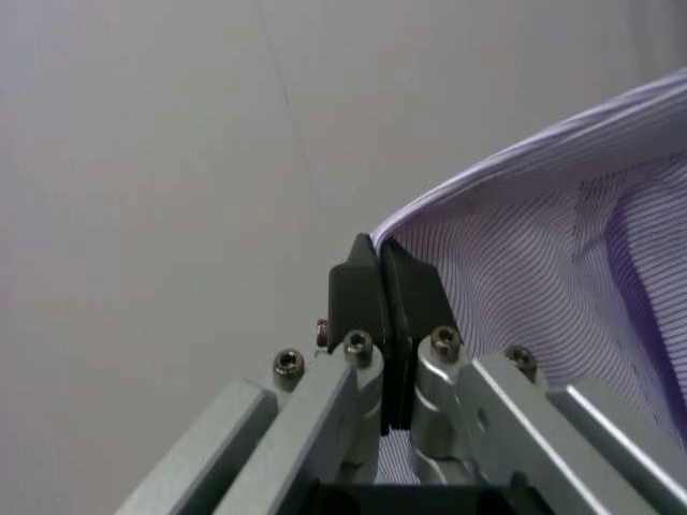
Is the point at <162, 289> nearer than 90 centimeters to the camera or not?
Yes
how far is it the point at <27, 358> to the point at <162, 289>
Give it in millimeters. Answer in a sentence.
The point at <162, 289> lies at a distance from the point at <27, 358> of about 131 millimeters.
